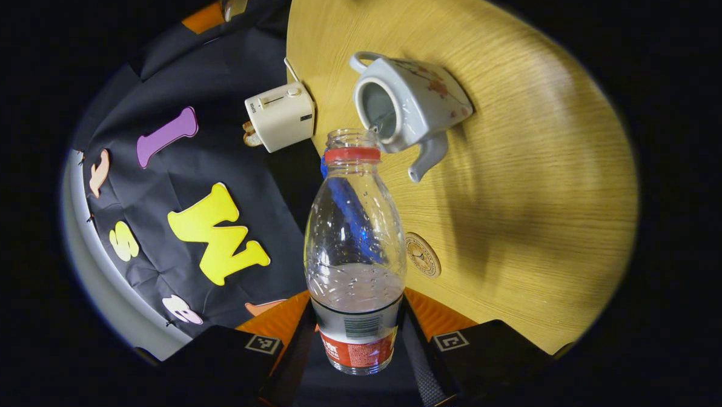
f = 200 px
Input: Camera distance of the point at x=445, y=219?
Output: Approximately 8.4 inches.
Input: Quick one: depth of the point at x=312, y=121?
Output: Approximately 17.1 inches.
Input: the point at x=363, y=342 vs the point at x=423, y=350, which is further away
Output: The point at x=363, y=342.
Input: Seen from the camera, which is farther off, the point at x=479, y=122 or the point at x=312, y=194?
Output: The point at x=312, y=194.
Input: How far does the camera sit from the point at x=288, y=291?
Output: Approximately 23.2 inches.
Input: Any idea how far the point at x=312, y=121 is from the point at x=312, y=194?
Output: Approximately 10.1 inches.
